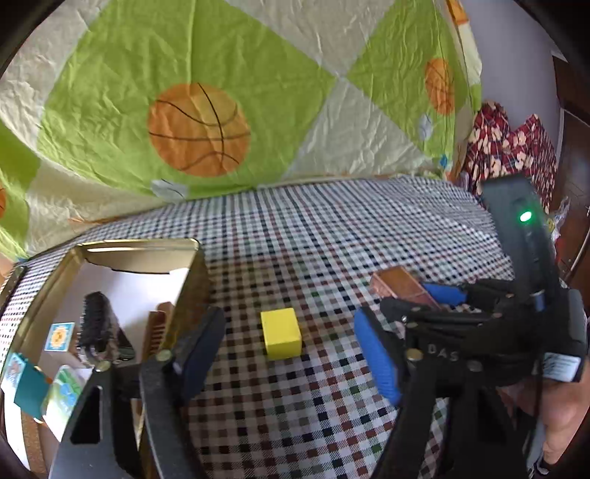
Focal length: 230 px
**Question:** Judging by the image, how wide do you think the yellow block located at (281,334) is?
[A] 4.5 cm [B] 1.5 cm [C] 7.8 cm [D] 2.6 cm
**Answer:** D

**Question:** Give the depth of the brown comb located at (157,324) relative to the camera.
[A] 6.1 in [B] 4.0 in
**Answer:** A

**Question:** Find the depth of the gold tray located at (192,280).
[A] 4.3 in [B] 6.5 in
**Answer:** B

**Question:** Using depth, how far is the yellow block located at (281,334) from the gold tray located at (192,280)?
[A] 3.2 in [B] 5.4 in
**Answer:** A

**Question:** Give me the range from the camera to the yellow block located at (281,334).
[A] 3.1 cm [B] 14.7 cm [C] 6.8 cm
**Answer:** B

